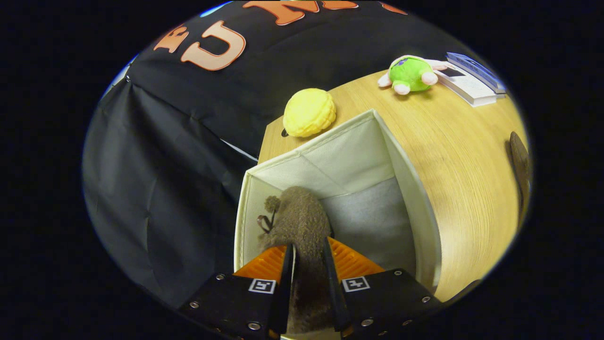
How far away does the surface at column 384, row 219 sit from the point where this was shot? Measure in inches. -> about 8.6 in
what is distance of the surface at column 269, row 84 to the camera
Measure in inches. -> about 22.1 in
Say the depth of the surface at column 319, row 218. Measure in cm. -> about 15.7 cm
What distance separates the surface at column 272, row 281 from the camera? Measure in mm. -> about 63 mm
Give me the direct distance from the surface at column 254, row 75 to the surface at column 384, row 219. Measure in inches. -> about 29.2 in
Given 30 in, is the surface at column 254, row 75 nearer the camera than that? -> yes
